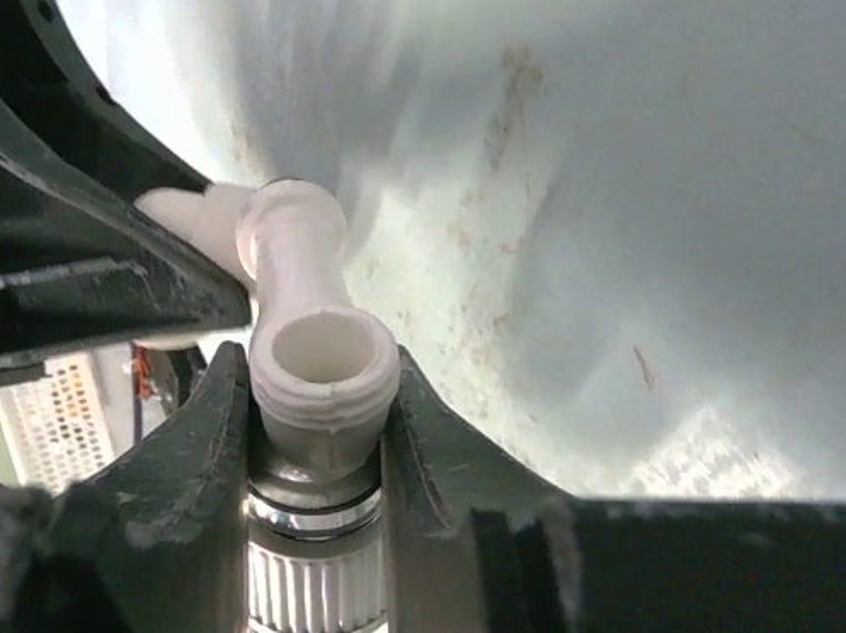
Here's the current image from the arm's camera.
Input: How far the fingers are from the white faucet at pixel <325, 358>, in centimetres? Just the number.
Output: 3.2
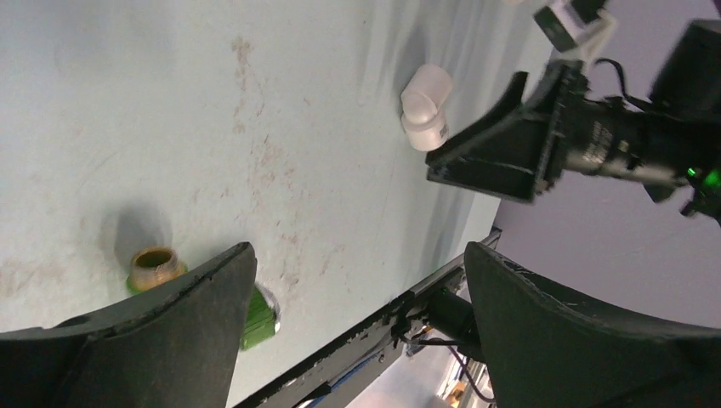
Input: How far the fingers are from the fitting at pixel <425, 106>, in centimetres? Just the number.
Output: 19.7
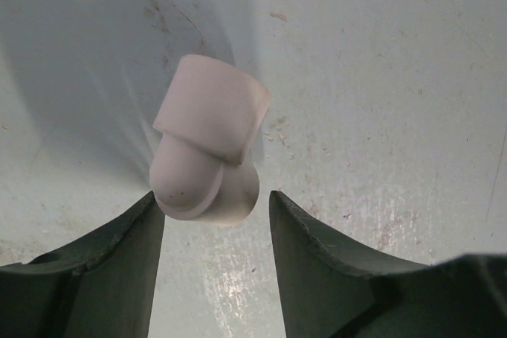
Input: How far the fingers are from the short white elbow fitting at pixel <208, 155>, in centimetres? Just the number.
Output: 3.4
